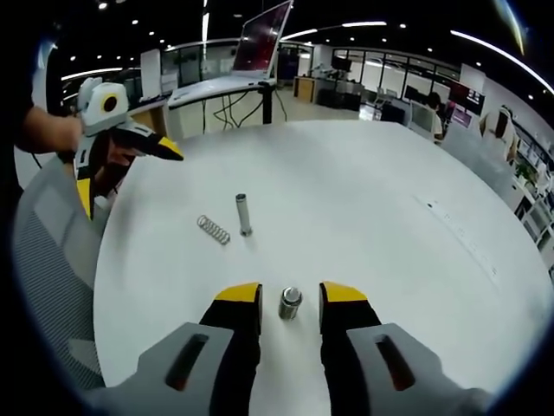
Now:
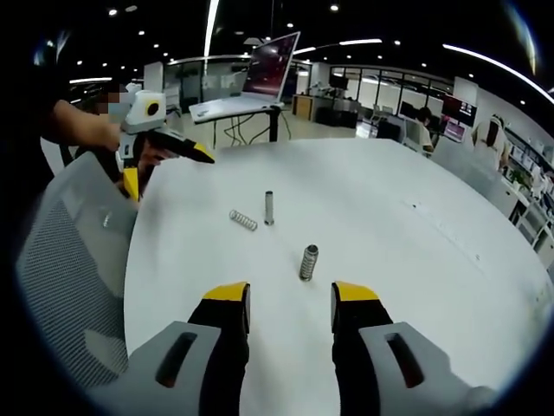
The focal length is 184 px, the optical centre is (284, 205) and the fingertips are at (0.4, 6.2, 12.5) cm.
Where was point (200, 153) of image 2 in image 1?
[166, 150]
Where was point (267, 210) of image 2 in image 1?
[241, 218]
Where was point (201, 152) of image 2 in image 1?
[167, 149]
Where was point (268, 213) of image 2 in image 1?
[244, 221]
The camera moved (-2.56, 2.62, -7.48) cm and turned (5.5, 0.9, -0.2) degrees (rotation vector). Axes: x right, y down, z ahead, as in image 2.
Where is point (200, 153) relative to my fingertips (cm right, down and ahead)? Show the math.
Same point in image 1: (166, 150)
Lens distortion: too large to triangulate
Estimated depth ≈ 27.8 cm
Right of the camera ≈ -14.2 cm
Down from the camera ≈ -8.7 cm
From the fingertips = (right, down, depth) − fingertips = (-14.2, -8.7, 27.8) − (0.4, 6.2, 12.5) = (-14.6, -14.9, 15.3) cm
Between the fingers? no
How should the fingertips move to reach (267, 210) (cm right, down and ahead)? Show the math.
Same point in image 1: (241, 218)
Lens distortion: small
Without the rotation = (241, 218) rotated by (-5.5, -0.9, 0.2) degrees = (237, 236)
Disparity in x = 237 − 267 = -30 px
Pixels from centre = 237 − 284 = -47 px
Depth = (focal length × move right − pixels from centre × move ahead) ÷ disparity = (184 × (-2.56) − (-47) × (-7.48)) ÷ (-30) = (-471.04 − 351.56) ÷ (-30) = -822.6 ÷ (-30) = 27.4 cm
Right of the camera ≈ -2.7 cm
Down from the camera ≈ 0.7 cm
From the fingertips = (right, down, depth) − fingertips = (-2.7, 0.7, 27.4) − (0.4, 6.2, 12.5) = (-3.1, -5.5, 14.9) cm
Between the fingers? no
